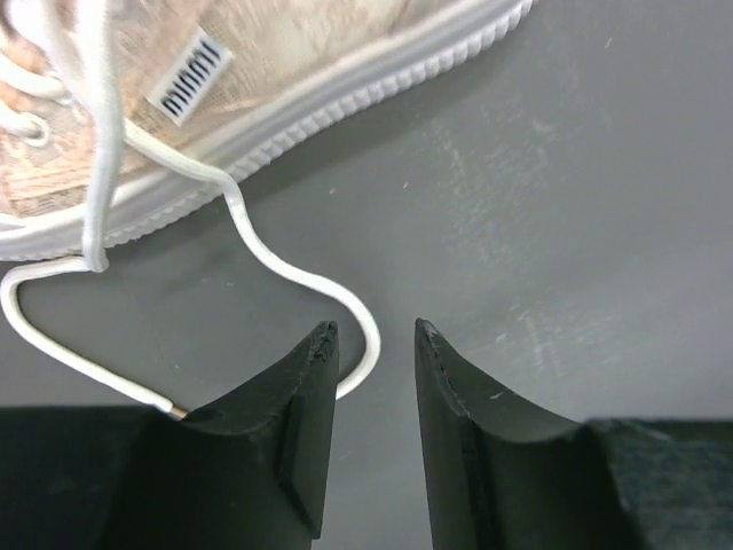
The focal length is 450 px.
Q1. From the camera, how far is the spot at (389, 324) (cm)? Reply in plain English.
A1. The spot at (389, 324) lies at roughly 18.2 cm from the camera.

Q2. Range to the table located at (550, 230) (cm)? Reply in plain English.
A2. In camera coordinates, the table located at (550, 230) has a depth of 17.4 cm.

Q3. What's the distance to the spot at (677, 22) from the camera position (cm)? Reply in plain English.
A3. The distance from the camera to the spot at (677, 22) is 15.8 cm.

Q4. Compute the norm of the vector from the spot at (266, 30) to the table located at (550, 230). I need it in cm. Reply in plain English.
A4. The straight-line distance between the spot at (266, 30) and the table located at (550, 230) is 12.5 cm.

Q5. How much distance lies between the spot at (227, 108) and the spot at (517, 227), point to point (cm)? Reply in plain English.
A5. The segment joining the spot at (227, 108) and the spot at (517, 227) has a length of 11.3 cm.

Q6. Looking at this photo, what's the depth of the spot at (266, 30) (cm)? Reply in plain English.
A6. Along the camera's viewing axis, the spot at (266, 30) is 10.2 cm out.

